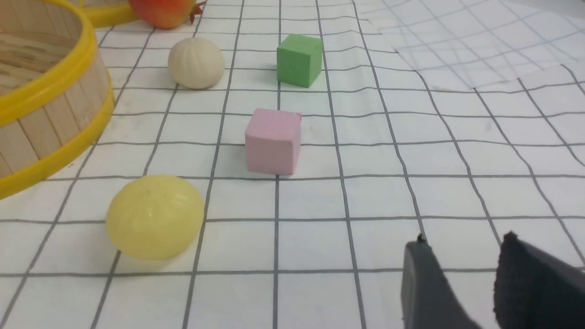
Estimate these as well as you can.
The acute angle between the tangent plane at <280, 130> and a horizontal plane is 2°.
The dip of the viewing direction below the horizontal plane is 42°.
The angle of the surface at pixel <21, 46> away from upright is 88°.
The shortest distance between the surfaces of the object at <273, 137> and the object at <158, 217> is 53 mm.
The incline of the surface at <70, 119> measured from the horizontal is 89°.
